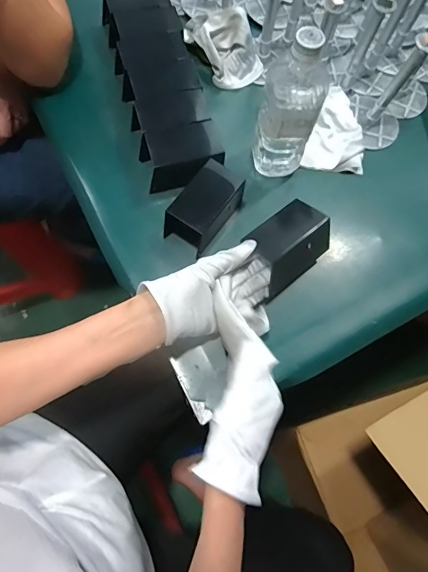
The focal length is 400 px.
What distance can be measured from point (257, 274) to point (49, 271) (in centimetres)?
77.8

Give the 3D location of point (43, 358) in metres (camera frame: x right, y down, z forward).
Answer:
(-0.167, 0.070, 0.394)

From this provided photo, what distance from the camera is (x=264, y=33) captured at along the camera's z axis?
0.587 m

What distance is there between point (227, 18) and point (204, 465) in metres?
0.594

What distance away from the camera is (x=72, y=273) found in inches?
42.66

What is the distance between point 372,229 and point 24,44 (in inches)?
20.43

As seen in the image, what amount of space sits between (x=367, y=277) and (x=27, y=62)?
536mm

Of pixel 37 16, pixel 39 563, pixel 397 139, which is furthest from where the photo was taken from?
pixel 397 139

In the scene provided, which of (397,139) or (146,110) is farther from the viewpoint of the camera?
(397,139)

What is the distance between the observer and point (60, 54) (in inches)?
21.67

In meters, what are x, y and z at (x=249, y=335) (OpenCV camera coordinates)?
(0.034, 0.047, 0.386)

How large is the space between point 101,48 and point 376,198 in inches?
19.01

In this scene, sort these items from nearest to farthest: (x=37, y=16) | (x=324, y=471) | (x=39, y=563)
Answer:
(x=39, y=563) → (x=37, y=16) → (x=324, y=471)

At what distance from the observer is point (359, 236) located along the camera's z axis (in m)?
0.558

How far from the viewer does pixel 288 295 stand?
510 millimetres

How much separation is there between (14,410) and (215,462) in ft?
0.651

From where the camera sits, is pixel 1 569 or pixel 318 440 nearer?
pixel 1 569

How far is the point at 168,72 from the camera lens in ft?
1.818

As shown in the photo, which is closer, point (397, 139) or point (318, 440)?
point (397, 139)

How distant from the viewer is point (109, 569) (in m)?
0.413

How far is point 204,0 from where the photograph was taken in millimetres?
658

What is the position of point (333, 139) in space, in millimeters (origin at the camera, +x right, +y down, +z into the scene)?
(177, -216, 584)

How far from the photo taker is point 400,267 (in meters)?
0.544
